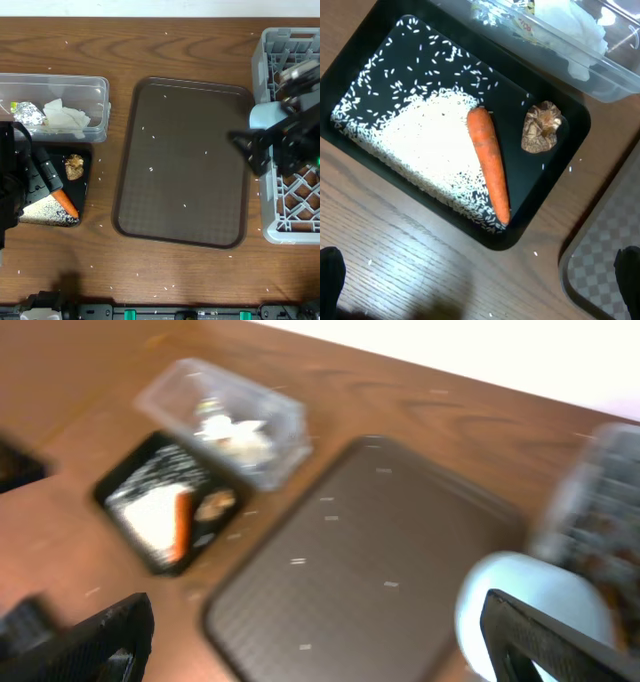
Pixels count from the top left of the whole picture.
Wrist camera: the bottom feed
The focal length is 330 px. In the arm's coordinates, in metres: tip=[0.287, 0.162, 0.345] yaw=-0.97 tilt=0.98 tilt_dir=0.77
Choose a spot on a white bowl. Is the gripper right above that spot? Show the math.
White bowl: at (545, 586)
Spot straight below the gripper: (386, 674)
Error right in the picture: about 0.137 m
Error up in the picture: about 0.054 m
Picture right, in the arm's axes = (cos(yaw), sin(yaw)) = (cos(-0.97), sin(-0.97)) = (0.565, -0.825)
Picture up, in the arm's axes = (-sin(yaw), cos(yaw)) = (0.825, 0.565)
Move = error right * picture right + error up * picture up = 0.137 * (0.565, -0.825) + 0.054 * (0.825, 0.565) = (0.122, -0.083) m
Target = tip + move = (0.287, 0.162) + (0.122, -0.083) = (0.409, 0.079) m
Length of the move = sqrt(0.122^2 + (-0.083)^2) = 0.148 m
Lined up (within 0.02 m)? 0.148 >= 0.02, so no
